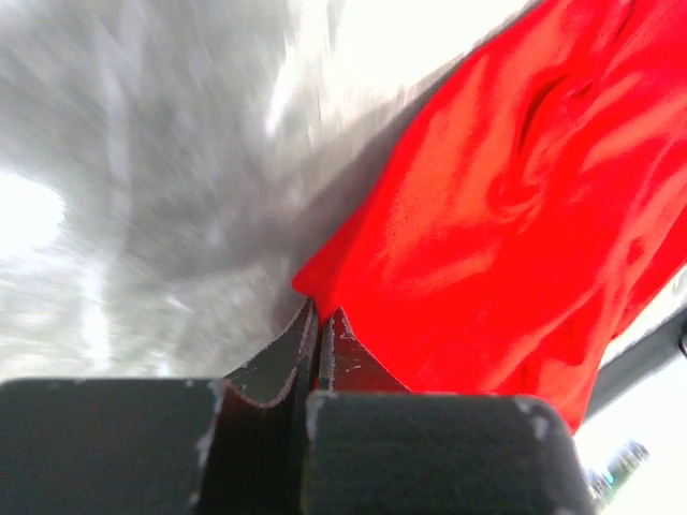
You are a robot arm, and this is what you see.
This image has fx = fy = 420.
I want to know how far the spot at x=444, y=239 is from the camera.
0.198 m
Quick one: the spot at x=653, y=218 or the spot at x=395, y=354, which is farther out from the camera?
The spot at x=653, y=218
Measure the spot at x=398, y=131 to the spot at x=395, y=354, straight line.
0.113 m
For this image, is the spot at x=398, y=131 less than 0.08 m away from the camera? (Y/N)
N
